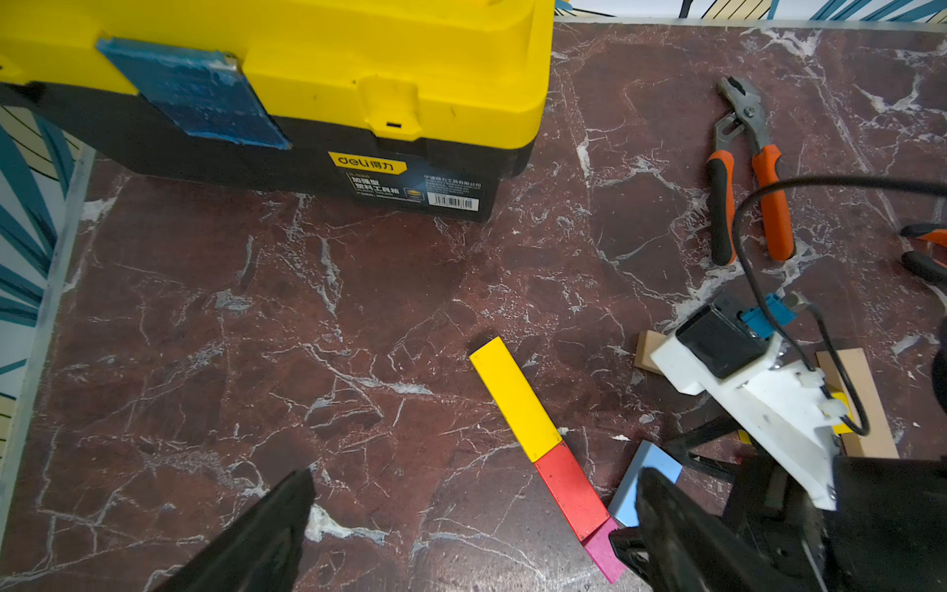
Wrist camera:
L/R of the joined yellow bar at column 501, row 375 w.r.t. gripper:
Right
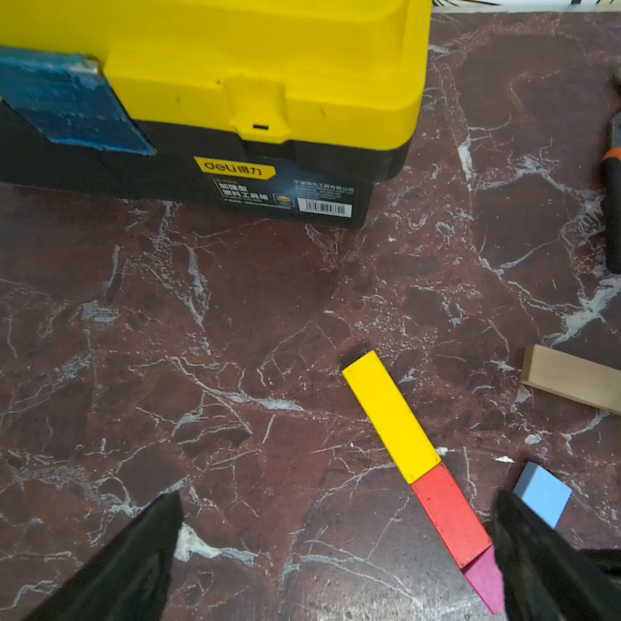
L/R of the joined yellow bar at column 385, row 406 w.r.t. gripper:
Right
